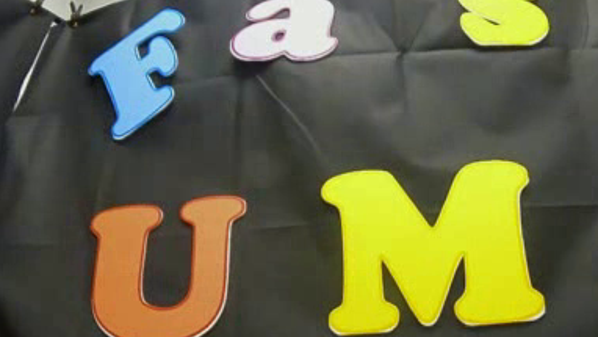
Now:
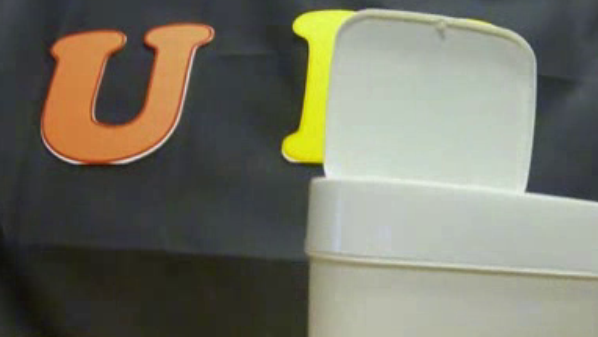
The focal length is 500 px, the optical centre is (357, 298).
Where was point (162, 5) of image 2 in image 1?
[191, 174]
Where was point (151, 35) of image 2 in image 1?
[185, 209]
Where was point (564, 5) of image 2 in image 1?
[577, 121]
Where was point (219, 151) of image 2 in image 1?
[268, 328]
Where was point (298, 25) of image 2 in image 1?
[326, 192]
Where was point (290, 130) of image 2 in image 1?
[334, 304]
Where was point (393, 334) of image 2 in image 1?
out of view
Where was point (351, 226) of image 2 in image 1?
out of view
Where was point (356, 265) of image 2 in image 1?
out of view
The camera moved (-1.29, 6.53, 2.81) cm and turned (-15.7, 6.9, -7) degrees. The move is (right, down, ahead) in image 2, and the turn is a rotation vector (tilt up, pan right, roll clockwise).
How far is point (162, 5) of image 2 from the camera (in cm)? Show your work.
In image 1: (191, 174)
Lens distortion: too large to triangulate
Depth by eye ~ 65.3 cm
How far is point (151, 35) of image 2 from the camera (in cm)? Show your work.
In image 1: (185, 209)
Lens distortion: too large to triangulate
Depth by eye ~ 65.8 cm
